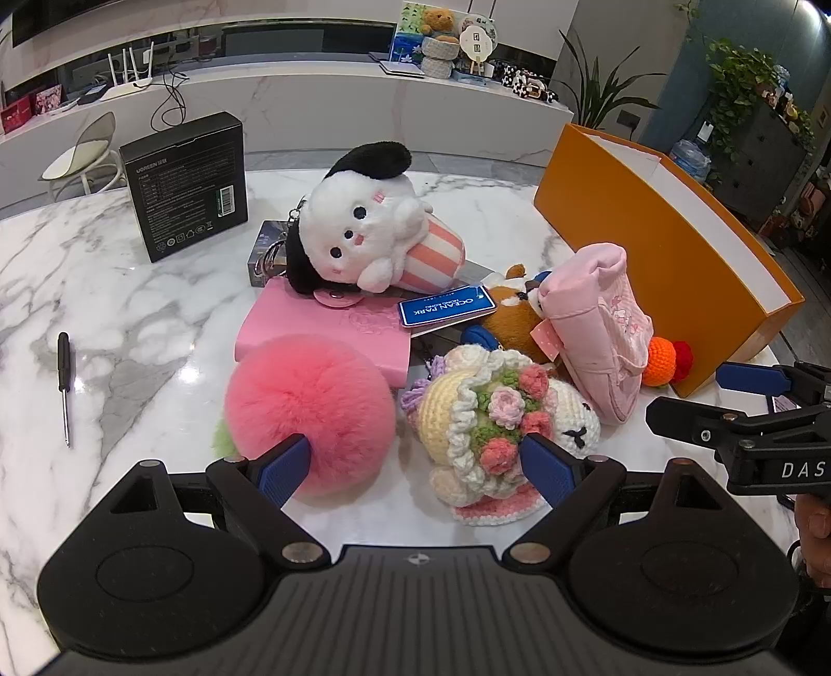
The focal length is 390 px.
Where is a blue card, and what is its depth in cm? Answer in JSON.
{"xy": [447, 307], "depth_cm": 24.8}
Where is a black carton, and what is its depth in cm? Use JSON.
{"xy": [185, 182], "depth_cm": 24.9}
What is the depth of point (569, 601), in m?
0.047
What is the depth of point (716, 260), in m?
0.238
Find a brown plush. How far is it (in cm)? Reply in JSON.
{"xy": [514, 317], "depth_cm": 23.4}
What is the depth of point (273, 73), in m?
1.016
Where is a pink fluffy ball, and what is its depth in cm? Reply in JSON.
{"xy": [312, 406], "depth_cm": 15.7}
